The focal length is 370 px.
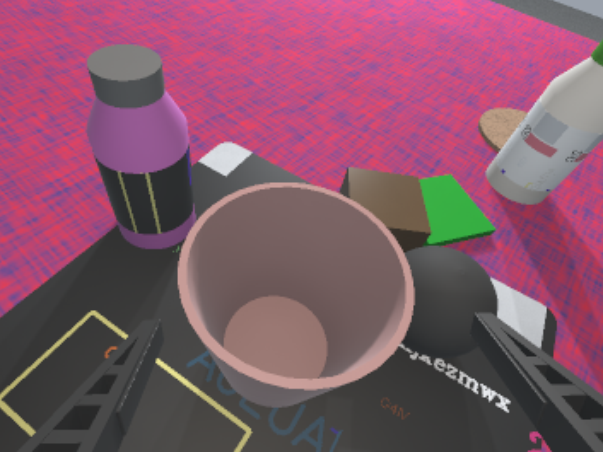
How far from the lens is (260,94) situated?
343 millimetres

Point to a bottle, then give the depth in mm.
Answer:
(140, 147), 165 mm

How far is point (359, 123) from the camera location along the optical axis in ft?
1.11

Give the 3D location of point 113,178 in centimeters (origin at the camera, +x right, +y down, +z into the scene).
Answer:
(-9.3, -2.4, 17.7)

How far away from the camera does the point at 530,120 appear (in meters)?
0.28

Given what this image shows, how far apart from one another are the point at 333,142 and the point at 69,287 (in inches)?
8.65

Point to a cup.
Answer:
(294, 290)

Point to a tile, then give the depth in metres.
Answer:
[451, 212], 0.276 metres

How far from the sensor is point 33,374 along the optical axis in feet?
0.56

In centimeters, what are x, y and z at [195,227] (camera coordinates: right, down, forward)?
(-4.1, 0.0, 14.1)

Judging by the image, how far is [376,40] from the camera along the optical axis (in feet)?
1.48

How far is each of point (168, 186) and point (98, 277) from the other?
0.07 meters

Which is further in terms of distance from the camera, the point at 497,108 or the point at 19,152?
the point at 497,108

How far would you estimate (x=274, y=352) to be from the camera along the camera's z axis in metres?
0.19

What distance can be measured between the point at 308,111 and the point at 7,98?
24.7 centimetres

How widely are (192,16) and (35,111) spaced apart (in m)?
0.22

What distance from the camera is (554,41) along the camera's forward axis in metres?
0.53

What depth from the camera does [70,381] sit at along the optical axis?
0.561 ft

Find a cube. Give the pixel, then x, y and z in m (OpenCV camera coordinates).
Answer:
(392, 203), at (0.050, -0.013, 0.217)

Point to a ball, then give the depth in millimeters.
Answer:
[446, 301], 172 millimeters
